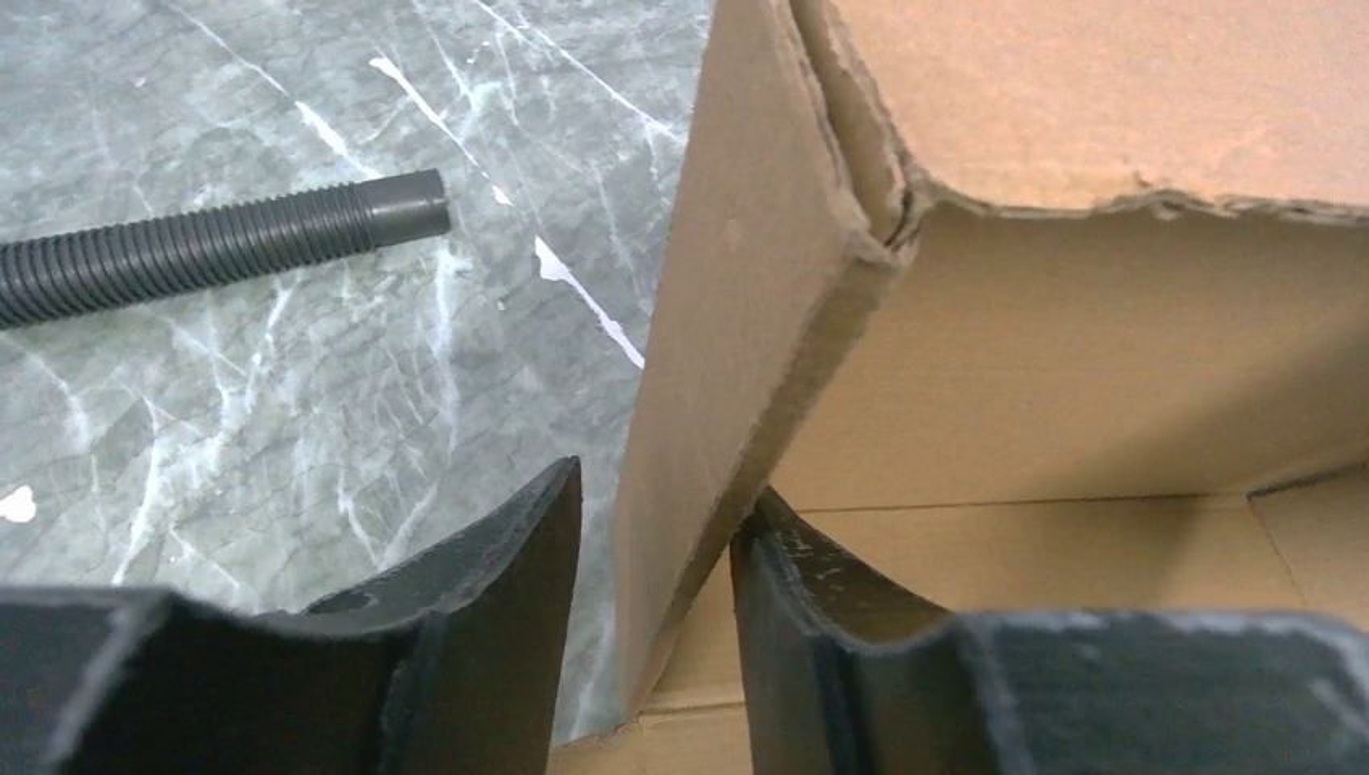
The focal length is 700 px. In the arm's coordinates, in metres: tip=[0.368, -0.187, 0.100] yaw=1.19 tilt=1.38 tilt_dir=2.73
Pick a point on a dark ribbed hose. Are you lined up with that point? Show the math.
Dark ribbed hose: pixel (210, 251)
Spot straight below the gripper: (654, 473)
Offset right in the image ≈ -0.141 m
Offset up in the image ≈ 0.091 m
Image right, in the arm's axes = (cos(yaw), sin(yaw)) = (cos(1.19), sin(1.19)) = (0.372, 0.928)
Image up, in the arm's axes = (-sin(yaw), cos(yaw)) = (-0.928, 0.372)
Move = offset right × image right + offset up × image up = -0.141 × (0.372, 0.928) + 0.091 × (-0.928, 0.372) = (-0.137, -0.097) m
Goal = tip + move = (0.368, -0.187) + (-0.137, -0.097) = (0.231, -0.284) m
Distance to move = √((-0.137)² + (-0.097)²) = 0.168 m
Lined up (within 0.02 m)? 0.168 ≥ 0.02, so no
